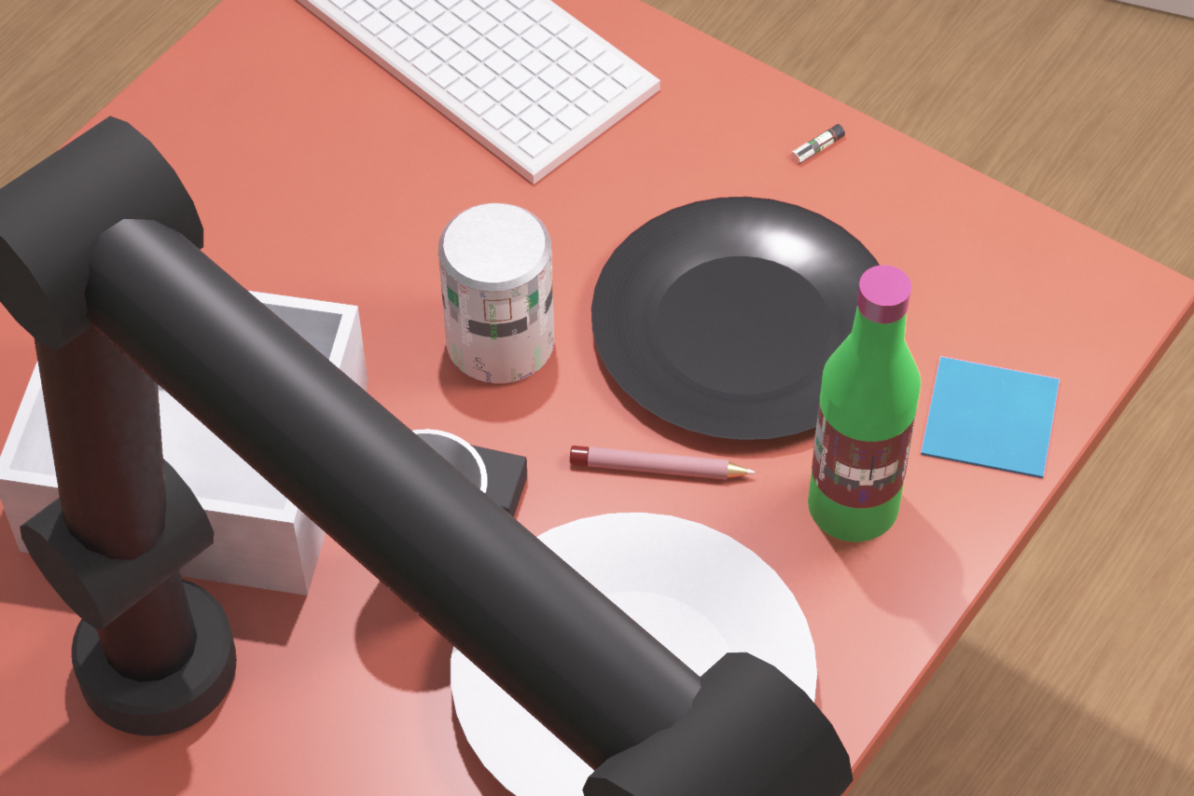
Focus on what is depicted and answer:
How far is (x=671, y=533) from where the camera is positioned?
1571 mm

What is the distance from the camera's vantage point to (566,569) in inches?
40.27

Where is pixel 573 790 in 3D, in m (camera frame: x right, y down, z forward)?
(-0.014, 0.236, 1.472)

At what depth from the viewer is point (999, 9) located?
9.644 feet

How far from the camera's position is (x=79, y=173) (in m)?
1.09

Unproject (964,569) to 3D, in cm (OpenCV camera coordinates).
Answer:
(23.6, 11.1, 157.6)

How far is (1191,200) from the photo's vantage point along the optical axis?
2.77 meters

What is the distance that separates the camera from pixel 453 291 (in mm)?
1594

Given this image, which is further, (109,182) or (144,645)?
(144,645)

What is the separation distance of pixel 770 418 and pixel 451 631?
640 millimetres

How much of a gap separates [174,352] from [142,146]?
0.10 metres

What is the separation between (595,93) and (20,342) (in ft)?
1.48

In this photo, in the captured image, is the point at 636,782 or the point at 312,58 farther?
the point at 312,58

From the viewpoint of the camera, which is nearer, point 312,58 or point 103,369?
point 103,369

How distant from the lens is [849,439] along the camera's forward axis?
1.50m

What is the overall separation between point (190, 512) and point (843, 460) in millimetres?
405

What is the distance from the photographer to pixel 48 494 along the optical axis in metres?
1.52
